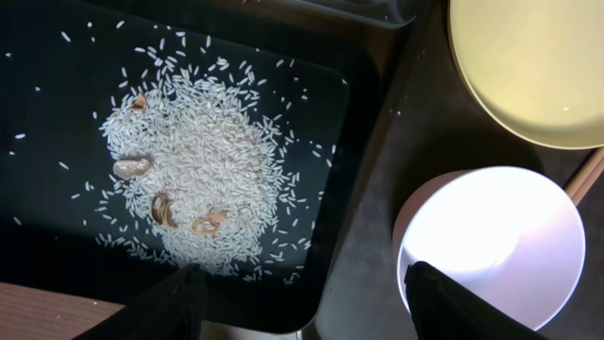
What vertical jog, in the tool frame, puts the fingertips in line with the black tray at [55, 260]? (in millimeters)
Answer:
The gripper should go 75 millimeters down.
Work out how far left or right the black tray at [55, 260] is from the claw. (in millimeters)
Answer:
It comes to 171 millimeters left.
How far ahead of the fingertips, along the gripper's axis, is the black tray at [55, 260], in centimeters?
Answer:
I'd say 8.9 centimeters.
